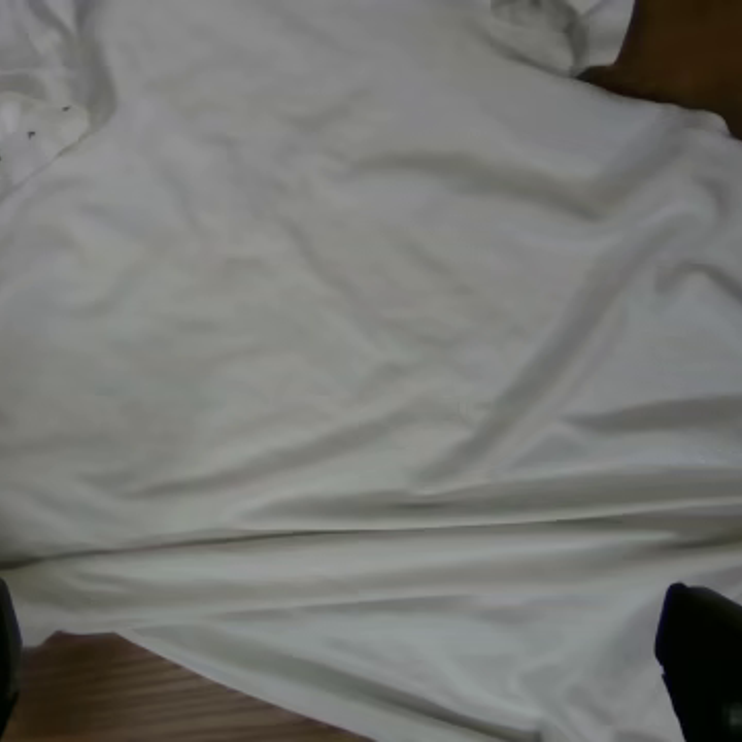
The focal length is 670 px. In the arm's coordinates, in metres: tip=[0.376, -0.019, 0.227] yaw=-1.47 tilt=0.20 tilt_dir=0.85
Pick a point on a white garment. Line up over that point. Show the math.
White garment: pixel (369, 353)
Where the gripper would land: (421, 304)
Gap right in the picture ≈ -0.025 m
Gap up in the picture ≈ -0.026 m
Picture right, in the arm's axes = (cos(yaw), sin(yaw)) = (cos(-1.47), sin(-1.47)) = (0.101, -0.995)
Picture up, in the arm's axes = (-sin(yaw), cos(yaw)) = (0.995, 0.101)
Move = gap right × picture right + gap up × picture up = -0.025 × (0.101, -0.995) + (-0.026) × (0.995, 0.101) = (-0.028, 0.022) m
New position = tip + move = (0.376, -0.019) + (-0.028, 0.022) = (0.348, 0.003) m
Distance to move = √((-0.028)² + 0.022²) = 0.036 m
Lined up to begin with (within 0.02 m)? 0.036 ≥ 0.02, so no
